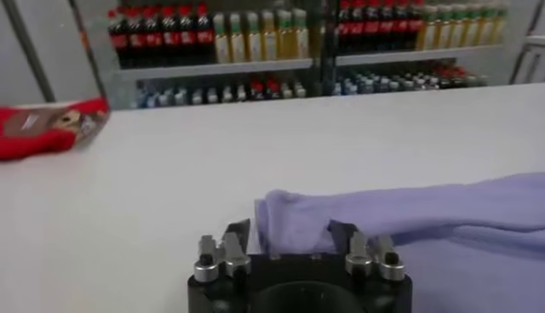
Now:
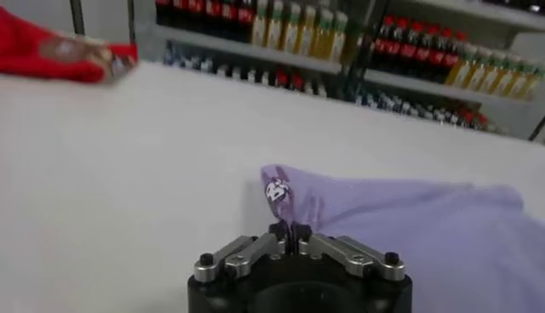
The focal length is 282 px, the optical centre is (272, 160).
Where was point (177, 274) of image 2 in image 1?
out of view
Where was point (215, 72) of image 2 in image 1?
[190, 100]
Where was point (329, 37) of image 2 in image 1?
[292, 35]
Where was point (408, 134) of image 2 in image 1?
[395, 111]
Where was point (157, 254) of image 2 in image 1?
out of view
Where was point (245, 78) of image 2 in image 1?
[222, 98]
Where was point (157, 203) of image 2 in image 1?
[160, 261]
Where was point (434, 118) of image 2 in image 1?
[415, 85]
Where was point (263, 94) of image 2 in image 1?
[242, 111]
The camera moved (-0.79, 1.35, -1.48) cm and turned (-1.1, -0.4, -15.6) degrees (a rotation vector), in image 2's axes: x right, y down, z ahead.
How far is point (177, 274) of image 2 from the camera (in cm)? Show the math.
Same point in image 1: out of view, so can't triangulate
Depth ~ 20.3 cm
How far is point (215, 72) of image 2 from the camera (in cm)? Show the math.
Same point in image 1: (190, 100)
Lens distortion: small
Without the rotation = (190, 100) rotated by (1.1, 0.4, 15.6) degrees = (212, 75)
Disparity in x = 212 - 215 = -3 px, too small to triangulate
Depth ~ 136.4 cm
